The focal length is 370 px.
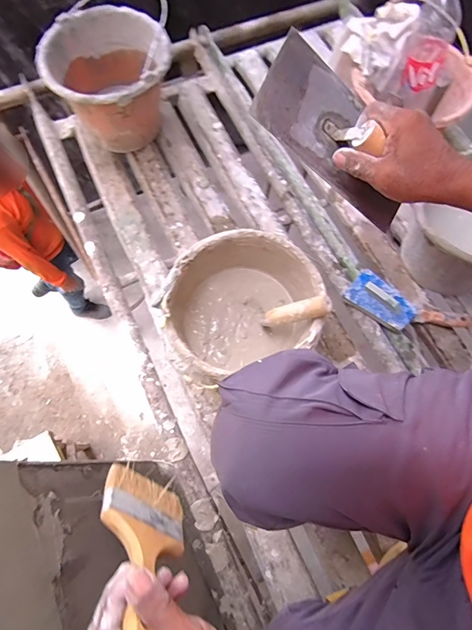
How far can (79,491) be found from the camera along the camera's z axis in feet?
3.094

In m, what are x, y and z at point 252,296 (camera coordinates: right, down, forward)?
(0.032, -0.035, 0.744)

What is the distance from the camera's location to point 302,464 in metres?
0.316

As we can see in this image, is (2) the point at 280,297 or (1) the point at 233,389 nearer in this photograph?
(1) the point at 233,389

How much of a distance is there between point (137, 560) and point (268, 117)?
0.467 m

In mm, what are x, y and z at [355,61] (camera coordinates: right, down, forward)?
(263, -558, 869)

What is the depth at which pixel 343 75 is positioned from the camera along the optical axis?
910 millimetres

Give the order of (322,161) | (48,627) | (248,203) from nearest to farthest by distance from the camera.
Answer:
(322,161) < (48,627) < (248,203)

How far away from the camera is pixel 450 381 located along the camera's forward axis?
1.260 feet

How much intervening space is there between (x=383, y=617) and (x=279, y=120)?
548mm

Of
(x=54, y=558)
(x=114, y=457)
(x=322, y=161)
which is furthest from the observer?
(x=114, y=457)

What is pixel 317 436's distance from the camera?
31.9cm

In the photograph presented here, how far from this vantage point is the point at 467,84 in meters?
0.873

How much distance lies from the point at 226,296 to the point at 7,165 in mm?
1384

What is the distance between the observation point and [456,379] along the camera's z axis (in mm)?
391

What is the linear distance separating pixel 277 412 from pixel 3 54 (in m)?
2.611

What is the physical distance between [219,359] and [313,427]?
38.3cm

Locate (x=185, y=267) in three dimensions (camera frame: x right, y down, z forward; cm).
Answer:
(-8.6, -7.9, 64.3)

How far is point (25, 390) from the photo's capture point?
8.385 feet

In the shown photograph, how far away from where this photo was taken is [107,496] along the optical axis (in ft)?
1.248

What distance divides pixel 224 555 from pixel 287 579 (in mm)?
118

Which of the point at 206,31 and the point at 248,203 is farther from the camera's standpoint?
the point at 206,31

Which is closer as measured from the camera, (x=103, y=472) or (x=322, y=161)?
(x=322, y=161)
